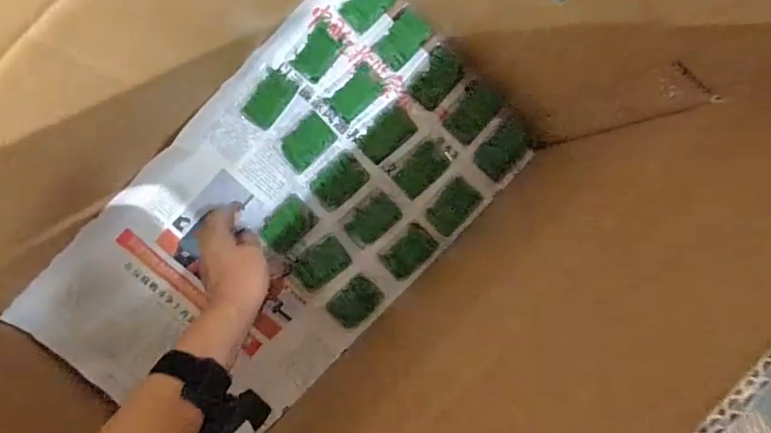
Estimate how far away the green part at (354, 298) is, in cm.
57.9
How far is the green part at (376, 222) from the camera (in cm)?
57.3
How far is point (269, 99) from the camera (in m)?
0.560
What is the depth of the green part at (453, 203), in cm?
57.3
